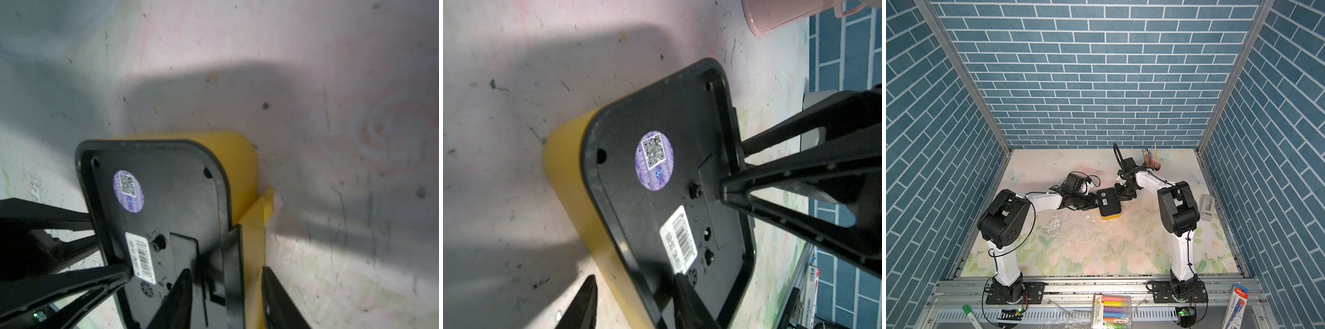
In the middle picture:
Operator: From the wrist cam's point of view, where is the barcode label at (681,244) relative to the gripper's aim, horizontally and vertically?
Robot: Right 22 millimetres; up 11 millimetres.
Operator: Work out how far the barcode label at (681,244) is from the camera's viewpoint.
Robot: 96 millimetres.
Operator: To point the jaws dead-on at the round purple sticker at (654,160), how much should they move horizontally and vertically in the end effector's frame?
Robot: Right 8 millimetres; up 51 millimetres.
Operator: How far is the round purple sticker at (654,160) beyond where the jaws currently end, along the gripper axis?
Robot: 13 millimetres.
